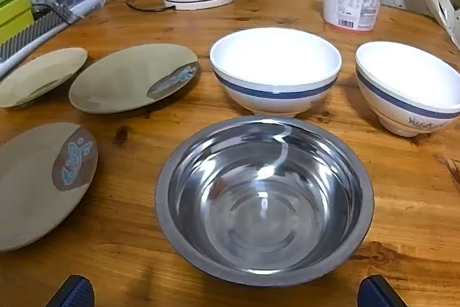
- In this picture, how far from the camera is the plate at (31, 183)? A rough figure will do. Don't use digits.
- twenty-five centimetres
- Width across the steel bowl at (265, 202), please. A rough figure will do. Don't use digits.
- thirteen centimetres
